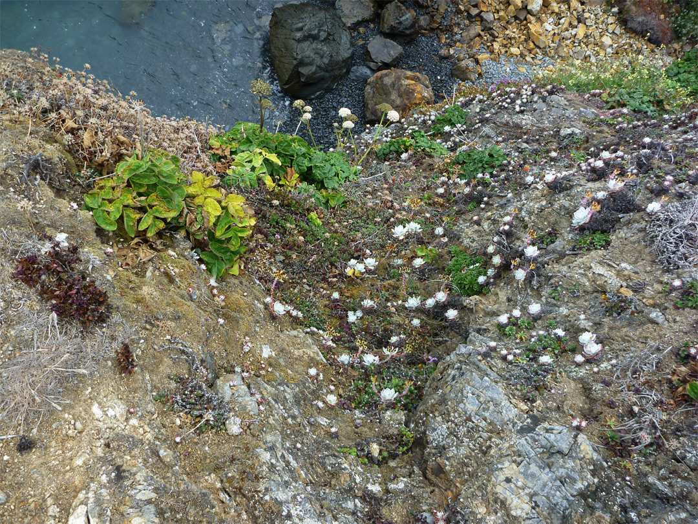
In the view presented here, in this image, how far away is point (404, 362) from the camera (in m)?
4.39

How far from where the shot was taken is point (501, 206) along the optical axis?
19.1 ft

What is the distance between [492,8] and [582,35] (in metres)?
2.88

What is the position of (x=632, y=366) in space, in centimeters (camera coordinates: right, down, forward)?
(233, 86, 342)

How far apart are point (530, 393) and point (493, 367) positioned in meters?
0.37

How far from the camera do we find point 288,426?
3.39 m

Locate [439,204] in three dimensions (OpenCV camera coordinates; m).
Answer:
(1.42, -0.90, 6.54)

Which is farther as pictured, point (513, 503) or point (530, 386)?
point (530, 386)

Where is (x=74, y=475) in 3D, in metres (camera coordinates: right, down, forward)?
(-1.64, 1.27, 2.48)

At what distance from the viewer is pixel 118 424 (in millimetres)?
2771

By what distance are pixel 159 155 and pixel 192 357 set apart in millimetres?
2279

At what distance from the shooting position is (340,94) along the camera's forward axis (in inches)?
447

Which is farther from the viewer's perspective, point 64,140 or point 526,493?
point 64,140

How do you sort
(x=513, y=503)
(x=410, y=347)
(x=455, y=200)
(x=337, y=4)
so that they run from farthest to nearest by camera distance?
1. (x=337, y=4)
2. (x=455, y=200)
3. (x=410, y=347)
4. (x=513, y=503)

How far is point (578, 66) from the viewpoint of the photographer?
37.0 ft

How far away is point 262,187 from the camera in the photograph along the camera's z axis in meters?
5.57

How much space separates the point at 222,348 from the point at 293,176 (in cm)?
305

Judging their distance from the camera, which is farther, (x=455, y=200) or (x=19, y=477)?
(x=455, y=200)

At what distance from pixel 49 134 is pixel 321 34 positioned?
28.8ft

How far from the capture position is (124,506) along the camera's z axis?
8.00 ft

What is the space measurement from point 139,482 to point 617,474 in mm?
3287

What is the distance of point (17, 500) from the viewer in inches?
91.7

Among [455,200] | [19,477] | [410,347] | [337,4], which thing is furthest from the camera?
[337,4]
